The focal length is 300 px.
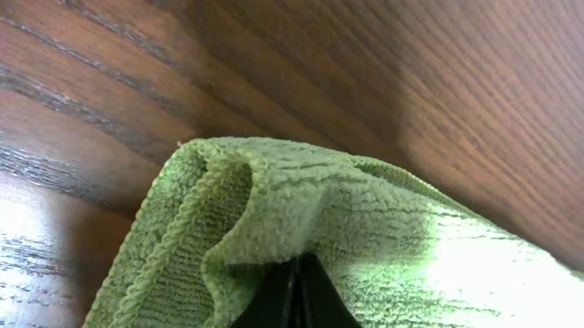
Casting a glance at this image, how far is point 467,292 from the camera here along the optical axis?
0.416ft

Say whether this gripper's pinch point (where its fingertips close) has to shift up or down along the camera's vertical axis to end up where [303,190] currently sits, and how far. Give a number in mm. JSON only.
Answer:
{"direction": "up", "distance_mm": 27}

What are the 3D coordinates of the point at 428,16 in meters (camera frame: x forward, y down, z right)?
(0.112, -0.057, 0.051)

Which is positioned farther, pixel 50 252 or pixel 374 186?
pixel 374 186

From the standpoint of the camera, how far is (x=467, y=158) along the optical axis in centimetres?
13.5

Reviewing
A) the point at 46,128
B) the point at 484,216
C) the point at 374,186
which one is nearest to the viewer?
the point at 46,128

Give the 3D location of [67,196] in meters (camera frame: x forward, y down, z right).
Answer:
(0.069, 0.007, -0.053)

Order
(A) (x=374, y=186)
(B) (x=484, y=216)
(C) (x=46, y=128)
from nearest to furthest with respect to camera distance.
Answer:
1. (C) (x=46, y=128)
2. (A) (x=374, y=186)
3. (B) (x=484, y=216)

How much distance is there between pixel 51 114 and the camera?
2.57 inches

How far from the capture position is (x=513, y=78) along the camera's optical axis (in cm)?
14.3

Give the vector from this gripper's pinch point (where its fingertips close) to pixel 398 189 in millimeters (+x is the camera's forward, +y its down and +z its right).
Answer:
(6, -25, 36)

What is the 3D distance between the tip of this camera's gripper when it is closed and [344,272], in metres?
0.018

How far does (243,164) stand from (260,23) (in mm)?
41

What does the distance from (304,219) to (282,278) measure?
17 mm

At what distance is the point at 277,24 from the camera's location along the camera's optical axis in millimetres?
86

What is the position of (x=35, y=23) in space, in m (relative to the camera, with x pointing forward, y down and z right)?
(0.062, -0.030, -0.055)

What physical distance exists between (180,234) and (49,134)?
37 millimetres

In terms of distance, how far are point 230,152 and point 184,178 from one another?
0.043 feet

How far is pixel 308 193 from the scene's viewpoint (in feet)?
0.263

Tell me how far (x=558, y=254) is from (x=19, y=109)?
279 mm

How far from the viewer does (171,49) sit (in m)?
0.074

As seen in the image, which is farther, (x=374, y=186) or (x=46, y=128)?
(x=374, y=186)

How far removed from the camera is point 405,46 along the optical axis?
0.109m

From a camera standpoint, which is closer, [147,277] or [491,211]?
[147,277]

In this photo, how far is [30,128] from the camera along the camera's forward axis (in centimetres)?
6.4

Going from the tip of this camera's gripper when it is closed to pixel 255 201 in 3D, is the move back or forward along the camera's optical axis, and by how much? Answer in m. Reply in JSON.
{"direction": "back", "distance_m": 0.023}
